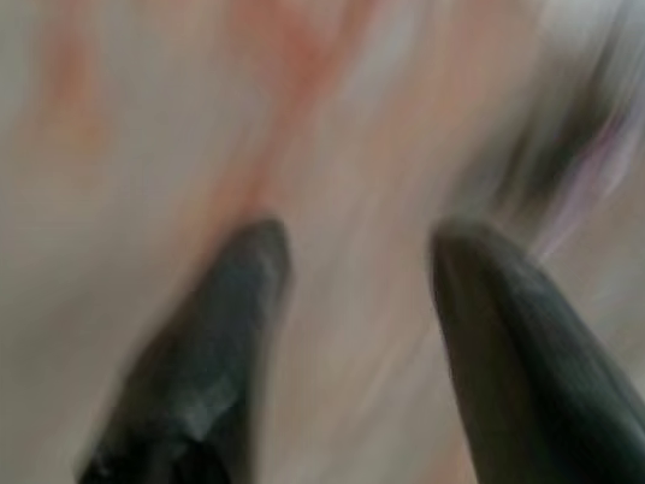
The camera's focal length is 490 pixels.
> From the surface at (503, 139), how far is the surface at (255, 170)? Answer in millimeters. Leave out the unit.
92
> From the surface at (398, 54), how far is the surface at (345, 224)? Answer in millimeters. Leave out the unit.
64
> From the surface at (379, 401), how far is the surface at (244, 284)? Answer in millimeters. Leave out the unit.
191
